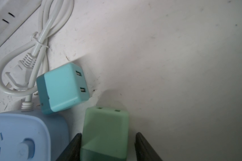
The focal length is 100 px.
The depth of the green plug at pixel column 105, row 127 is three inches.
